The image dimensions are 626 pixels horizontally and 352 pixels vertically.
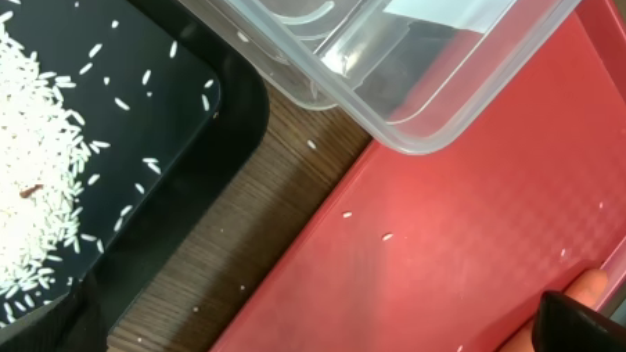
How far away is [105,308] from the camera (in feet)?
0.726

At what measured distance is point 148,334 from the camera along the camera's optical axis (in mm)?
241

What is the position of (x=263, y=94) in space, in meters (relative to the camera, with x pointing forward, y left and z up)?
(0.178, 0.019, 0.032)

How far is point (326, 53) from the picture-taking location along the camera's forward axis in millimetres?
217

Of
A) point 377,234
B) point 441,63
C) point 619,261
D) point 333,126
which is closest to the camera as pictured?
point 441,63

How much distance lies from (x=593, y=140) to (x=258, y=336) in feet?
0.894

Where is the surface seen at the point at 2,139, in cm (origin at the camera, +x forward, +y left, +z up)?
(18.0, 12.4, 1.5)

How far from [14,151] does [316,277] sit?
0.166m

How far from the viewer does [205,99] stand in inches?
8.09

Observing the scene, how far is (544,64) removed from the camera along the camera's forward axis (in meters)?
0.280

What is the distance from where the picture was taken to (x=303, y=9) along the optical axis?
205mm

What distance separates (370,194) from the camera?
0.264 m

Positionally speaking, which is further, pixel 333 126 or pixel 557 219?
pixel 557 219

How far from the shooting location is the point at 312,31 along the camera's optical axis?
21.0cm

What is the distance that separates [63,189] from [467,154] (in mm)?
223

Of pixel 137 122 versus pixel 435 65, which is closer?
pixel 435 65

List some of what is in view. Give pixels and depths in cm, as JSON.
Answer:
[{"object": "black tray", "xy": [195, 112], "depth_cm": 20.6}]

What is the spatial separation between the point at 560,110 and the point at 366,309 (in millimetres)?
187
